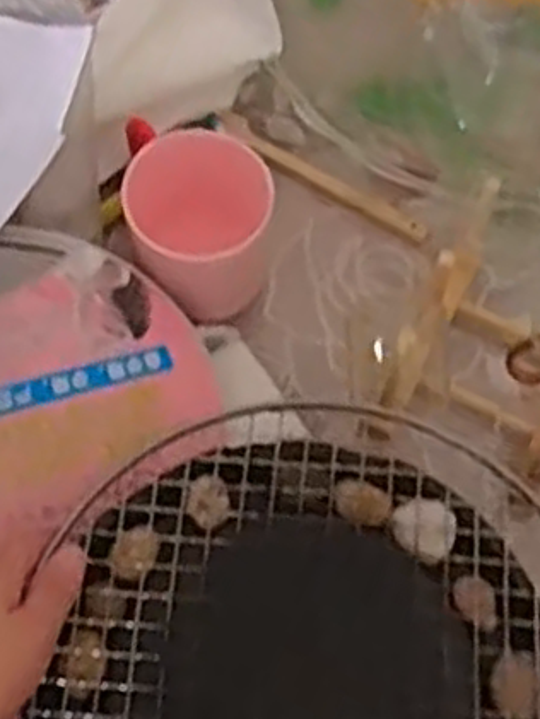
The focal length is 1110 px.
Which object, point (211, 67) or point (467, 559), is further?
point (211, 67)

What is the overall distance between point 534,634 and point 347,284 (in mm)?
265

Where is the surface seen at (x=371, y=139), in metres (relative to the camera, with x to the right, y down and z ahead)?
(0.069, -0.149, 0.755)

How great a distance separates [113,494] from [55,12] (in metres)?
0.282

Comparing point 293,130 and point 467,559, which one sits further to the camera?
point 293,130

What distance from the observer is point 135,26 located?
0.686m

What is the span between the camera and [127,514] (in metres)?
0.530

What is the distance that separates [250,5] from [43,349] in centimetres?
27.3

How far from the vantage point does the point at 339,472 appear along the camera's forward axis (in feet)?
1.784

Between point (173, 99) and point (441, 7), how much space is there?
0.552ft

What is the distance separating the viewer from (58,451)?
1.876 feet

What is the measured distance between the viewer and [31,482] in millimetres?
564

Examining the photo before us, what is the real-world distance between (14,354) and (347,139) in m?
0.277

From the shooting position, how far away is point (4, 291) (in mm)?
579

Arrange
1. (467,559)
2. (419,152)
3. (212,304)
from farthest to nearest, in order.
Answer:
(419,152)
(212,304)
(467,559)

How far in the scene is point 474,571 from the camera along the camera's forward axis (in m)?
0.525

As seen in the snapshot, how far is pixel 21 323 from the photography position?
0.583 metres

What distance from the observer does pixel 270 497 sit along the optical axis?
0.534 m

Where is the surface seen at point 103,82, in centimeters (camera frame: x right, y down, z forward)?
(-9.7, -16.1, 65.3)

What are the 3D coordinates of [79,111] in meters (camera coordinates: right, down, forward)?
(-0.105, -0.136, 0.613)

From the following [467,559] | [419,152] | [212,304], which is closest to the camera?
[467,559]

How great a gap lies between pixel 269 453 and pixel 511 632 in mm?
142
